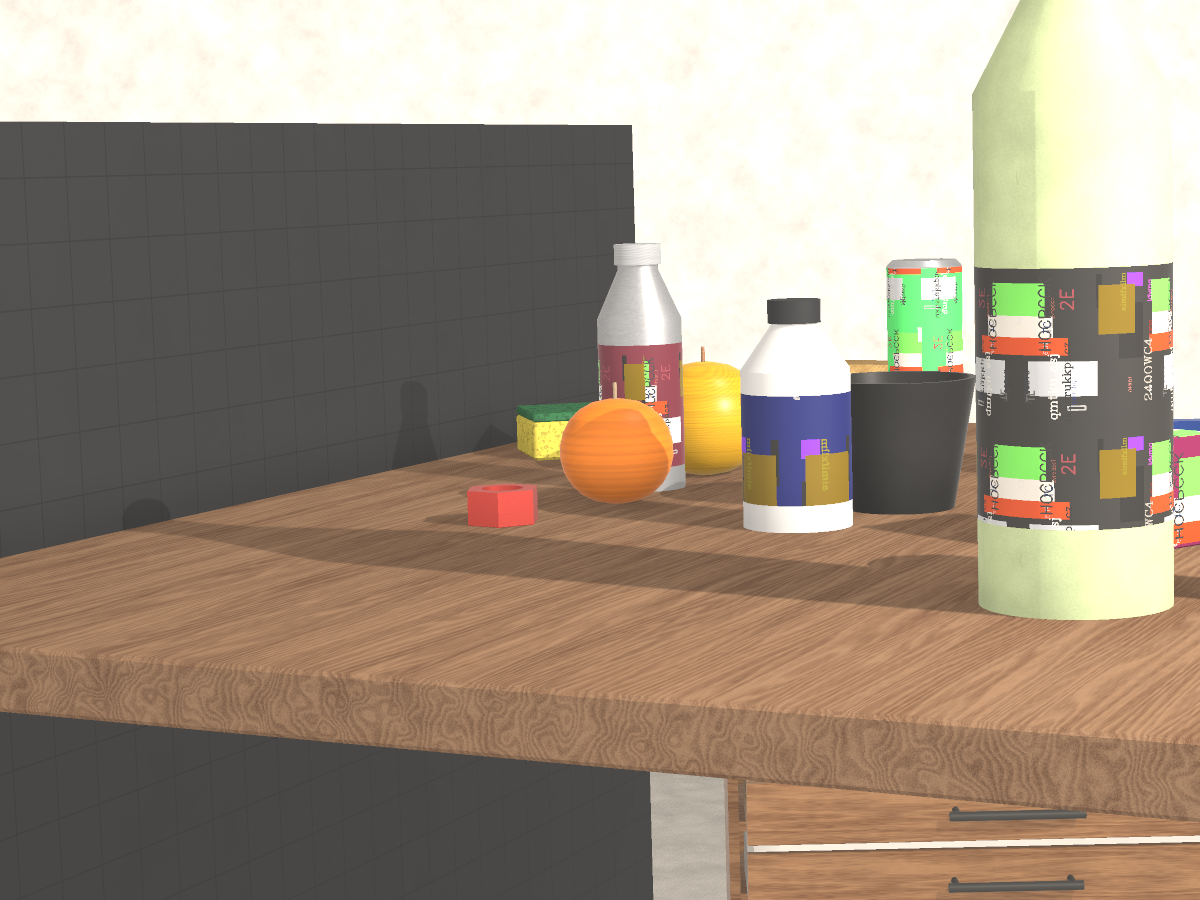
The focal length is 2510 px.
How far away from the viewer does the nut located at <502, 505> sit?
1) 1.45 metres 2) 2.96 metres 3) 0.71 metres 4) 6.06 metres
1) 1.45 metres
depth of the point at <791, 526>
1) 5.27 metres 2) 10.25 metres 3) 2.71 metres 4) 1.39 metres
4) 1.39 metres
How far is the nut located at <502, 505> from the point at <90, 518>?
1) 0.52 metres 2) 0.24 metres
2) 0.24 metres
the camera and the cup located at <908, 439> more than 1 metre apart?
1) No 2) Yes
2) Yes
